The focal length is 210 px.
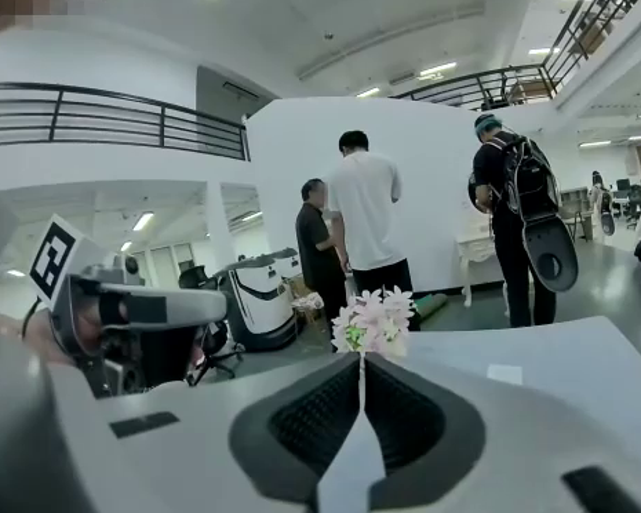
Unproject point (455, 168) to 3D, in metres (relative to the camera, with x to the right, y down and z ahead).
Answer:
(1.590, -1.067, 2.031)

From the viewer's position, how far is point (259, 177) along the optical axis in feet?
11.82

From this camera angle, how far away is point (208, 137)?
10.762 feet

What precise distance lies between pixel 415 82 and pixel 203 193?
713.7 cm

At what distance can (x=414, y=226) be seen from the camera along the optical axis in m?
2.40

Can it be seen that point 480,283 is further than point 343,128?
No

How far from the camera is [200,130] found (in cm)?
313.1

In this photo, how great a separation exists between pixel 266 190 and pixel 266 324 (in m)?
2.27

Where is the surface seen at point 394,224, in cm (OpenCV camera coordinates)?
(49.5, -21.9, 131.6)

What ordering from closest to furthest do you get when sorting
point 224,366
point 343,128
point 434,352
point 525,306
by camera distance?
point 434,352 → point 525,306 → point 224,366 → point 343,128

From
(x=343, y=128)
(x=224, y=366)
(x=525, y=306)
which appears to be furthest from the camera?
(x=343, y=128)

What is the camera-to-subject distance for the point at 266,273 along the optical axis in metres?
2.45

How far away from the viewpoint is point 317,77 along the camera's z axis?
534.8 centimetres

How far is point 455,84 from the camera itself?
3.15m

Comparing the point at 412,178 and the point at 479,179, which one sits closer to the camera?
the point at 479,179

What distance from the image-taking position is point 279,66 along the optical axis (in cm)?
459.4

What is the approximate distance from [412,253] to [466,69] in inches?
284.85

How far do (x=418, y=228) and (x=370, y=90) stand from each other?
6272mm

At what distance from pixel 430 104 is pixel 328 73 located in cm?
507.7

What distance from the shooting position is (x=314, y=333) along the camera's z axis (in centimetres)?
252.6

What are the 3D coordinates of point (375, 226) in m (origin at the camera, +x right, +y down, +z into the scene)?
(0.337, -0.184, 1.236)

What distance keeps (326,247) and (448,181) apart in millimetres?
1738

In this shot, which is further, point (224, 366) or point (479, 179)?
point (224, 366)
